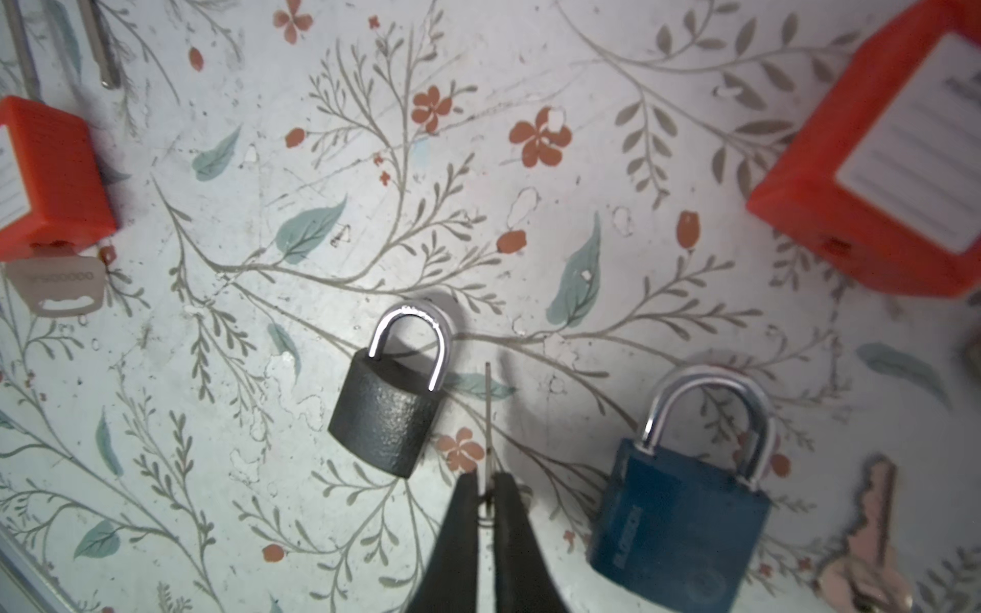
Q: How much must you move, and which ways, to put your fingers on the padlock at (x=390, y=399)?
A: Left by 2.8 cm / up by 1.4 cm / forward by 1.9 cm.
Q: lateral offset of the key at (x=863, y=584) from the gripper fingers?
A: Right by 10.3 cm.
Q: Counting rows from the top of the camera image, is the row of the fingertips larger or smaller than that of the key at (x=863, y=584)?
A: Smaller.
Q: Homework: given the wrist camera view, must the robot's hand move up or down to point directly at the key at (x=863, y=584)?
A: Down.
